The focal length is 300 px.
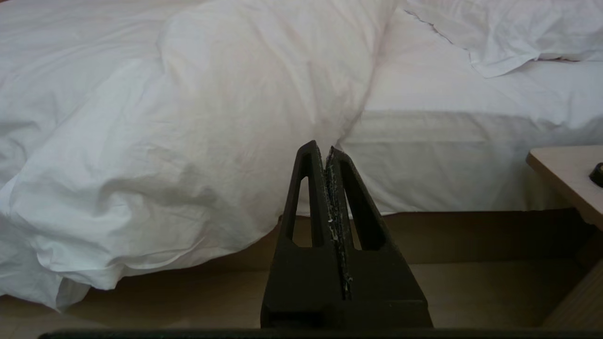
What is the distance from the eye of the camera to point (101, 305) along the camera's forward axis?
0.850 meters

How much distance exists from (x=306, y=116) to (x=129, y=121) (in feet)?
0.764

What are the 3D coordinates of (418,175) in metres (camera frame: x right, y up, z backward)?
(0.221, -0.007, -0.581)

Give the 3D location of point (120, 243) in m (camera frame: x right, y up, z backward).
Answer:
(-0.190, -0.074, -0.317)

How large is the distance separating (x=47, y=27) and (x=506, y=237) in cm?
134.1

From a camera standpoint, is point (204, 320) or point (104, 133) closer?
point (104, 133)

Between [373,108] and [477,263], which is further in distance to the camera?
[477,263]

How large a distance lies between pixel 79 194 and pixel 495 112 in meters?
0.614

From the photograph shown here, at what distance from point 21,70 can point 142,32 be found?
0.834 feet

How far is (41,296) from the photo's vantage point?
1.664ft

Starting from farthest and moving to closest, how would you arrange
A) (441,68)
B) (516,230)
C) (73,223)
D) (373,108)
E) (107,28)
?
(516,230), (107,28), (441,68), (373,108), (73,223)

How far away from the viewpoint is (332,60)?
500mm

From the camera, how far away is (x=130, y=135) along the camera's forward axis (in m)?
0.323

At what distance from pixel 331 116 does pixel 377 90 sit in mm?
126

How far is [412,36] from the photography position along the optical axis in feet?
2.644

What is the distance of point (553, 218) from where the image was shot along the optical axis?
2.665ft

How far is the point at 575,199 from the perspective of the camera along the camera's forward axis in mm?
422

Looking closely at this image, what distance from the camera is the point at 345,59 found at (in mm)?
513

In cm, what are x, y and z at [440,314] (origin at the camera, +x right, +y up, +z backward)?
(37.3, -38.5, -81.8)

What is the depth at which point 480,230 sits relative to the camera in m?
0.828

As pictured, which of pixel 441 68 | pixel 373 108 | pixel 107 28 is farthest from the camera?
pixel 107 28

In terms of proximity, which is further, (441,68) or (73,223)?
(441,68)

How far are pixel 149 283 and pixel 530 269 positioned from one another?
113.3 centimetres
